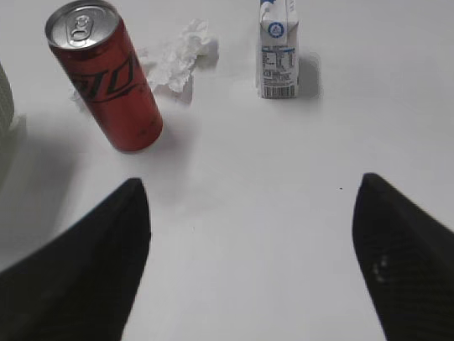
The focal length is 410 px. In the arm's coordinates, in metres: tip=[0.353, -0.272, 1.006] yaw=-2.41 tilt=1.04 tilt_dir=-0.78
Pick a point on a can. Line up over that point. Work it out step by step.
Can: at (89, 40)
Where the gripper would land: (279, 332)
Error right in the image ≈ -0.122 m
Error up in the image ≈ 0.170 m
Image right, in the arm's axes = (cos(yaw), sin(yaw)) = (cos(-2.41), sin(-2.41)) = (-0.744, -0.668)
Image up, in the arm's axes = (-sin(yaw), cos(yaw)) = (0.668, -0.744)
Move = error right * image right + error up * image up = -0.122 * (-0.744, -0.668) + 0.170 * (0.668, -0.744) = (0.204, -0.045) m
New position = tip + move = (0.353, -0.272) + (0.204, -0.045) = (0.557, -0.317) m
Length of the move = sqrt(0.204^2 + (-0.045)^2) = 0.209 m
Lined up before moving (within 0.02 m)? 0.209 >= 0.02, so no
